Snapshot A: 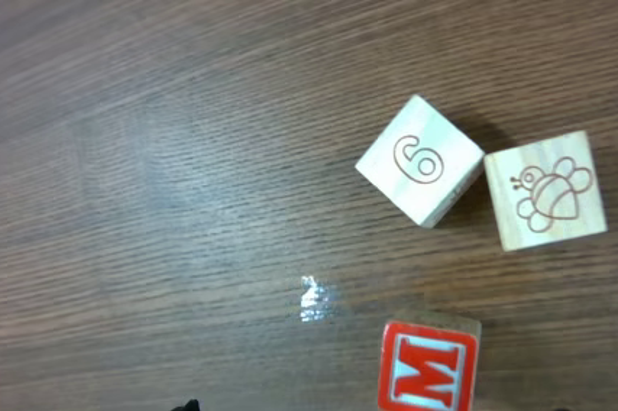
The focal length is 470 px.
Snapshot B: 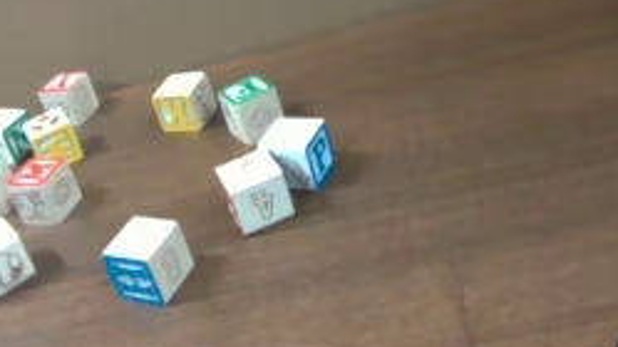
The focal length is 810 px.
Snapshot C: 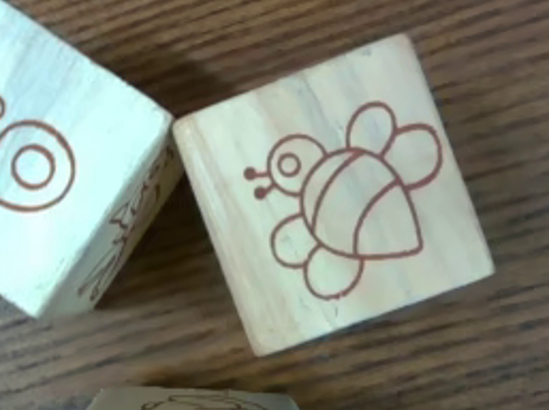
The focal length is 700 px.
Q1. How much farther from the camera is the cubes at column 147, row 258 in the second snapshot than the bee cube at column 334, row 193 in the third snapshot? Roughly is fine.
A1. 30 centimetres

